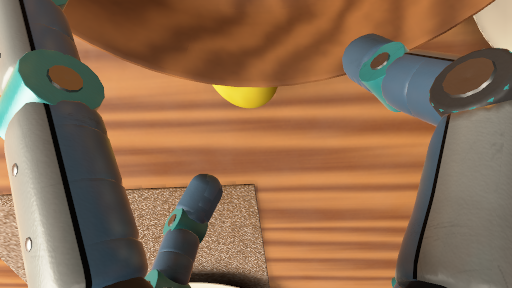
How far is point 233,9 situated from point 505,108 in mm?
201

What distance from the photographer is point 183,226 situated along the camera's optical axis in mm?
130

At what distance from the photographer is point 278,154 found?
1.170 feet

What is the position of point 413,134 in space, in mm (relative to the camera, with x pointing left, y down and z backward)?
(-162, -10, -332)

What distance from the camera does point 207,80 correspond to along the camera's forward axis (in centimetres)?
19.8

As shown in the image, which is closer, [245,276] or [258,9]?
[258,9]

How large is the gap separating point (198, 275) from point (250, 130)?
30.1 centimetres

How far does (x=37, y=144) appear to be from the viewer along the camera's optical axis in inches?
1.98

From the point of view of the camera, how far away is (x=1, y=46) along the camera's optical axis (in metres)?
0.061

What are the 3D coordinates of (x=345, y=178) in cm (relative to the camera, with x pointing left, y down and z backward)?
(-10.4, 4.0, -37.5)

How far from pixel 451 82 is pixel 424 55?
0.016 metres

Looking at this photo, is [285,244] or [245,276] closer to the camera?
[285,244]

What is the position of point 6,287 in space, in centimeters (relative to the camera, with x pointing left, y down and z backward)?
(44.6, 25.6, -57.7)

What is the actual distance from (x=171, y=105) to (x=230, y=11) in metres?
0.131

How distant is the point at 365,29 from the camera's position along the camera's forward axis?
19.9cm

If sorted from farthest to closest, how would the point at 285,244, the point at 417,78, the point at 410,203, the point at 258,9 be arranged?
the point at 285,244, the point at 410,203, the point at 258,9, the point at 417,78

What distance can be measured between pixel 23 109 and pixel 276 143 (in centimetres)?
30.0

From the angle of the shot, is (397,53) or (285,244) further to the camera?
(285,244)

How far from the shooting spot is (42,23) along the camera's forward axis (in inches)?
2.51

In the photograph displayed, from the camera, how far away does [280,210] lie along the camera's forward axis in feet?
1.363

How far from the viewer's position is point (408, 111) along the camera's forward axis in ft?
0.250

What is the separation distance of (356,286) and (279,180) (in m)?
0.273

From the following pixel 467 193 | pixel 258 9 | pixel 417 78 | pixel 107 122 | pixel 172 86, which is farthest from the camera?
pixel 107 122
